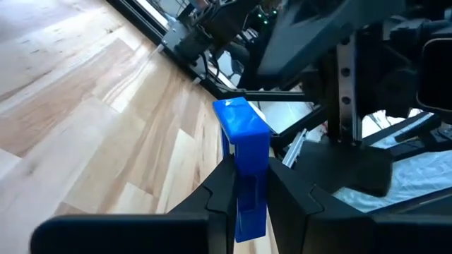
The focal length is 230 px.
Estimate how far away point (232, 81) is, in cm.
67.9
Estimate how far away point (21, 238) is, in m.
0.160
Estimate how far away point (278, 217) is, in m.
0.078
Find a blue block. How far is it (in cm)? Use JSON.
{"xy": [245, 130], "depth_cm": 8.8}
